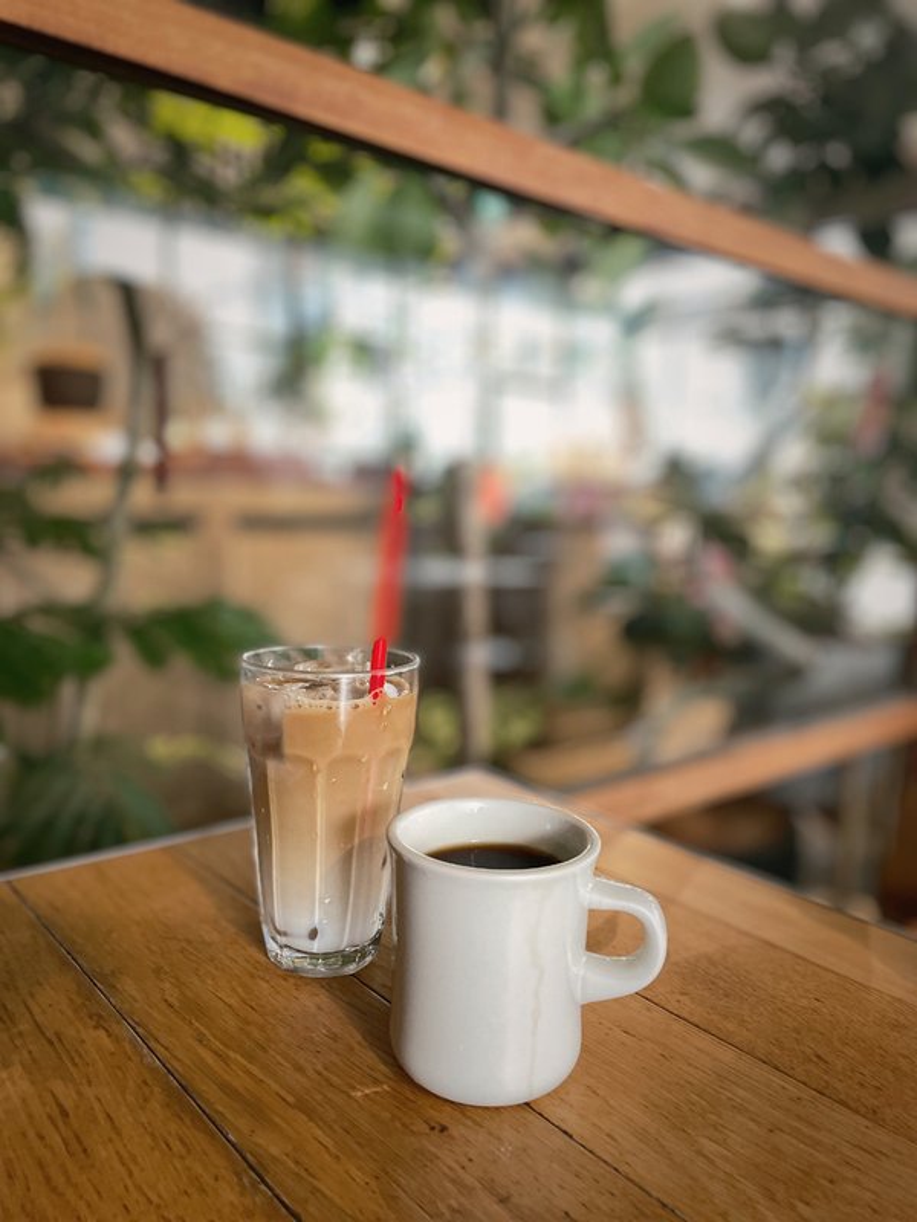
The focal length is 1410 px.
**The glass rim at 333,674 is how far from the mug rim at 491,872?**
13.4 cm

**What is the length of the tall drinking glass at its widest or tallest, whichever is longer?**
14.8 cm

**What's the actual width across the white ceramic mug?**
10.2 cm

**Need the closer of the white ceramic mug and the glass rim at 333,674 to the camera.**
The white ceramic mug

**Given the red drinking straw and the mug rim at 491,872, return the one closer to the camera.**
The mug rim

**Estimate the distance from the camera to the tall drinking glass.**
63.0 cm

